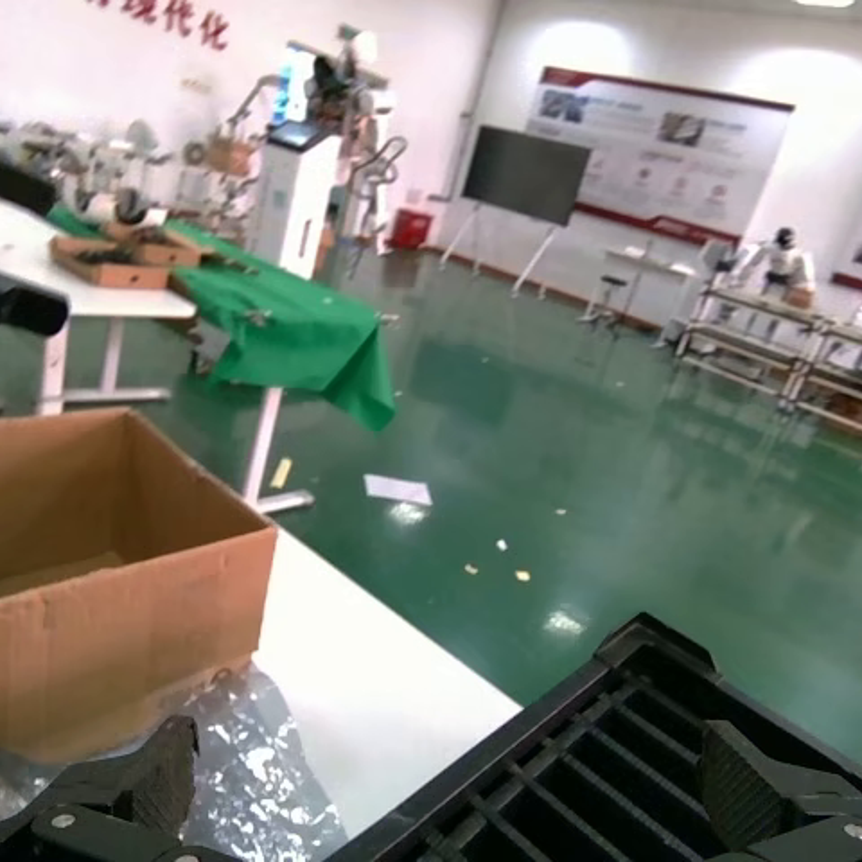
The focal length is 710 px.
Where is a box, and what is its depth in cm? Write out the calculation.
Location: (121, 277)
Edge pixels: (53, 259), (167, 270)
Size in the image = sqrt((167 - 53)**2 + (270 - 259)**2) = 115 px
Real size ~ 26.8 cm
Depth = focal length * real size / size in the image = 710 * 26.8 / 115 = 165.5 cm
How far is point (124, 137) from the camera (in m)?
5.814
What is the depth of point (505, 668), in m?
1.924
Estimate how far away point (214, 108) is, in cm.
623.0
